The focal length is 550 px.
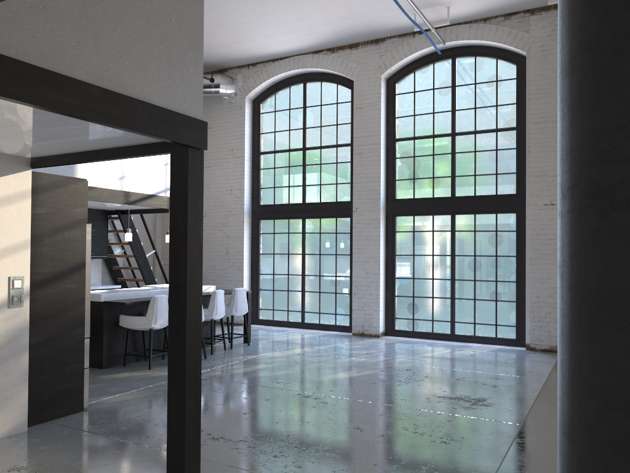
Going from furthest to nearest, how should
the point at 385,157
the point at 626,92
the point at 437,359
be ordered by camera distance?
the point at 385,157, the point at 437,359, the point at 626,92

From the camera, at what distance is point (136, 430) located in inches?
181

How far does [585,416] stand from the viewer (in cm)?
149

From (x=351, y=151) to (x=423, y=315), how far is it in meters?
3.35

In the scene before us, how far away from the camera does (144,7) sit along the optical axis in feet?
10.7

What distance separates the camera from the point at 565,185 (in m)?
1.59

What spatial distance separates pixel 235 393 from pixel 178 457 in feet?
7.42

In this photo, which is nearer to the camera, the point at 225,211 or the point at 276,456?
the point at 276,456

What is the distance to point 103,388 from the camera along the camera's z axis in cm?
598

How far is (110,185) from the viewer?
7787 mm

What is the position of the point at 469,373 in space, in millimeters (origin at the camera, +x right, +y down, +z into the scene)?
(1957, 1624, 6898)

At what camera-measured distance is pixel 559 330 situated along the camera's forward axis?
5.38 ft

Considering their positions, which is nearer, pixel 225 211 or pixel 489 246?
pixel 489 246

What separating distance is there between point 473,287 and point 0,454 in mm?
7388

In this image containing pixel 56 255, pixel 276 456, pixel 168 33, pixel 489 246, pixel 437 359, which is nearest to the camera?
pixel 168 33

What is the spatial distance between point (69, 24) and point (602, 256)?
8.90 ft

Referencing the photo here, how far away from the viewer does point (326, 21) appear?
364 inches

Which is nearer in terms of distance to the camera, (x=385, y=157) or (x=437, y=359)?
(x=437, y=359)

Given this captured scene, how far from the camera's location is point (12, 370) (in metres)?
4.45

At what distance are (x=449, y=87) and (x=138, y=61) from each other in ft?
24.4

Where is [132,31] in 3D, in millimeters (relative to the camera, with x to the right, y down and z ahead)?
(-1066, -1245, 3188)

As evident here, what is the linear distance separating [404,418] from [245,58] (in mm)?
8364

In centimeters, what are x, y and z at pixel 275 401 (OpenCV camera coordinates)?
(-40, 158, 553)
